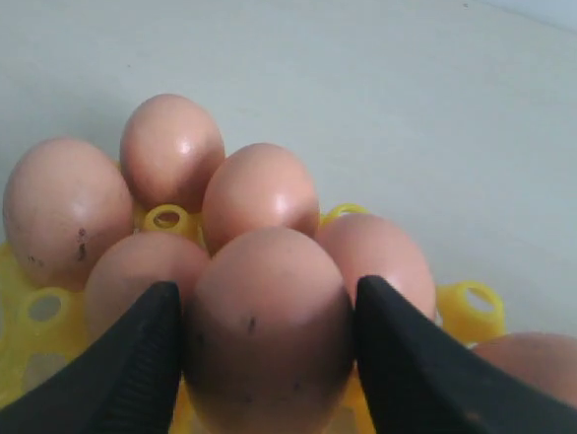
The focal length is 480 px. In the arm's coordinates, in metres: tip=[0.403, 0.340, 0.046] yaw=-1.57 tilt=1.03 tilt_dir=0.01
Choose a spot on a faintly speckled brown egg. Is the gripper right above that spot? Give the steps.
Faintly speckled brown egg: pixel (268, 352)
Going straight down, the gripper lands at: (266, 317)
Gap right in the image ≈ 0.000 m
Gap up in the image ≈ -0.014 m
Image right, in the arm's axes = (cos(yaw), sin(yaw)) = (cos(-1.57), sin(-1.57)) = (0.001, -1.000)
Image up, in the arm's axes = (-sin(yaw), cos(yaw)) = (1.000, 0.001)
Move = gap right * image right + gap up * image up = 0.000 * (0.001, -1.000) + (-0.014) * (1.000, 0.001) = (-0.014, 0.000) m
New position = tip + move = (0.403, 0.340) + (-0.014, 0.000) = (0.389, 0.340) m
Distance to move = sqrt((-0.014)^2 + 0.000^2) = 0.014 m
Lined up (within 0.02 m)? 0.014 < 0.02, so yes
